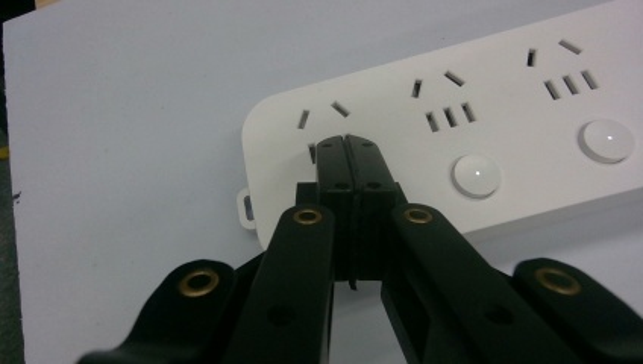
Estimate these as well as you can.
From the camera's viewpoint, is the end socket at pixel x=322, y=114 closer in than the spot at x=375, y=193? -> No
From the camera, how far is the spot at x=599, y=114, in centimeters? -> Looks like 10.6 cm.
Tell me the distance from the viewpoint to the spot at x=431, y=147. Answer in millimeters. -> Depth: 109 mm.
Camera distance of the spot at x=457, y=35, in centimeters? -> It's about 16.1 cm away.
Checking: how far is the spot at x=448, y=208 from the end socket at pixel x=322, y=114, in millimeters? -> Looks like 53 mm.
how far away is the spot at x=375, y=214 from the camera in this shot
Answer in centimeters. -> Around 8.0 cm.
